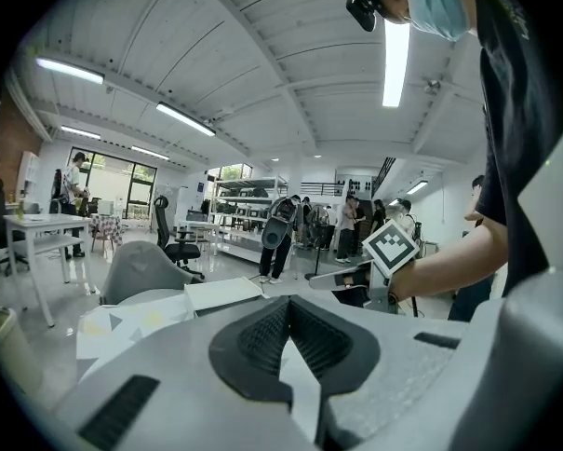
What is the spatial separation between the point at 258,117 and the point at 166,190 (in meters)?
4.536

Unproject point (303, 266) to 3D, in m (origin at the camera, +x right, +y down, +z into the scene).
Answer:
(0.485, 0.886, 2.977)

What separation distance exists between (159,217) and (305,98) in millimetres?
2649

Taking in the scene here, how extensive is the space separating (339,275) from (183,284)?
2.804ft

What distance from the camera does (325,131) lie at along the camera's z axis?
2504mm

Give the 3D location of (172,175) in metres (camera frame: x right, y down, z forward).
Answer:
(-4.293, -1.967, 4.623)

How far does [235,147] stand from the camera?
3.325 metres

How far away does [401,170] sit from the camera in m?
2.877

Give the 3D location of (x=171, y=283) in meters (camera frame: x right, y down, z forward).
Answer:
(-0.632, 0.332, 0.660)

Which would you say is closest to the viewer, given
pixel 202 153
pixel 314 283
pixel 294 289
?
pixel 314 283

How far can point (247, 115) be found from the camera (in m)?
2.269

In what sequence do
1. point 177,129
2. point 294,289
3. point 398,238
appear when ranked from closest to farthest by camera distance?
point 398,238, point 294,289, point 177,129

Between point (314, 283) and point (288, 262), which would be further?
point (288, 262)

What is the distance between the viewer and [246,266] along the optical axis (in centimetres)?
282.4

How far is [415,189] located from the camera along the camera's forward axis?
126.85 inches

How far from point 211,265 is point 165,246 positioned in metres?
1.141

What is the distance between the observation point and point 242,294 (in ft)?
1.483

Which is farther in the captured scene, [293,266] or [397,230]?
[293,266]

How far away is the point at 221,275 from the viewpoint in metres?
2.209

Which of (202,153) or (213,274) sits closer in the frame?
(213,274)

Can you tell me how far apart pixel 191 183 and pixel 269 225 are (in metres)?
4.879

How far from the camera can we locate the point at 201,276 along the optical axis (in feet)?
6.278

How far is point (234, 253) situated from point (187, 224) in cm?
124.9
